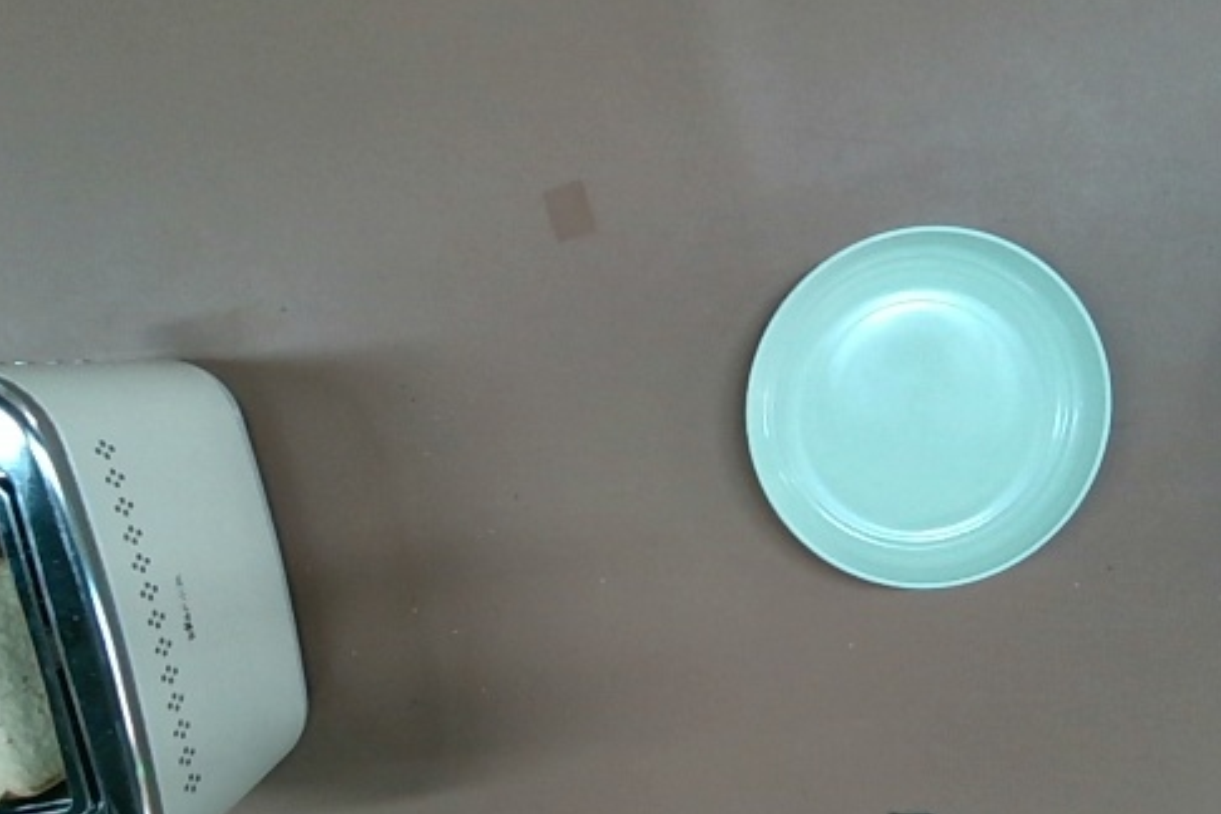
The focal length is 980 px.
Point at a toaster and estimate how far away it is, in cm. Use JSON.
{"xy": [101, 476], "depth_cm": 42.3}
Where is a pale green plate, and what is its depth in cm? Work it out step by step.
Pixel: (928, 385)
Edge pixels: (747, 407), (1109, 407)
Size in the image = 1109 - 747 = 362 px
Real size ~ 19.8 cm
Distance = focal length * real size / size in the image = 980 * 19.8 / 362 = 53.6 cm
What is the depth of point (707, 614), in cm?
57.8
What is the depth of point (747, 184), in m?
0.543
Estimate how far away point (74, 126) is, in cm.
55.4
